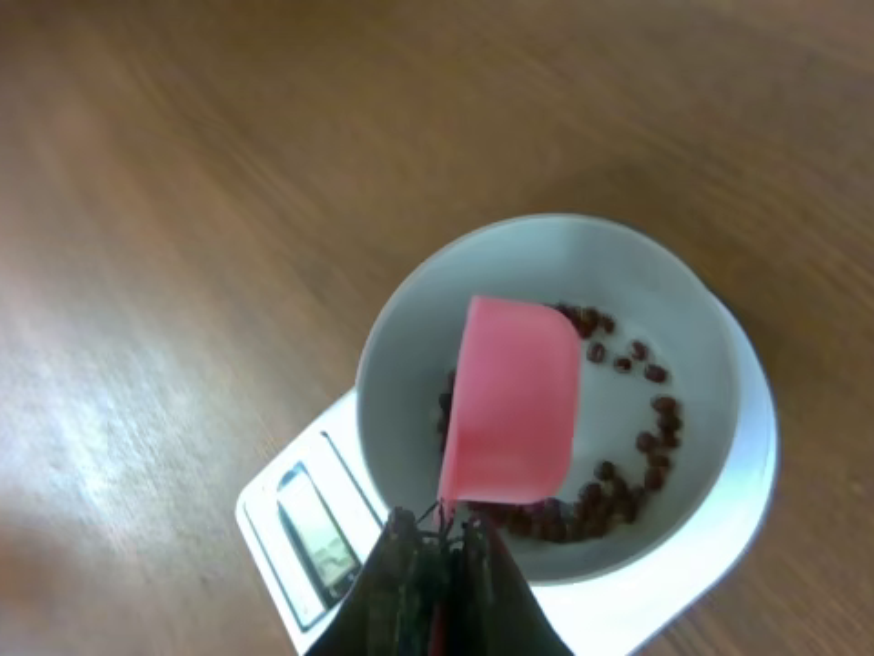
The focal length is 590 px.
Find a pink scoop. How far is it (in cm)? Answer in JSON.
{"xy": [516, 390], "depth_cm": 10.4}
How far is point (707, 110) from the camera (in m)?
0.304
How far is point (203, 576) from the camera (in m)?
0.288
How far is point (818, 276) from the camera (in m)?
0.253
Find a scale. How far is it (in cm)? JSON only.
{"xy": [308, 543], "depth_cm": 25.8}
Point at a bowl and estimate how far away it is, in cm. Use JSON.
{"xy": [543, 257], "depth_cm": 21.8}
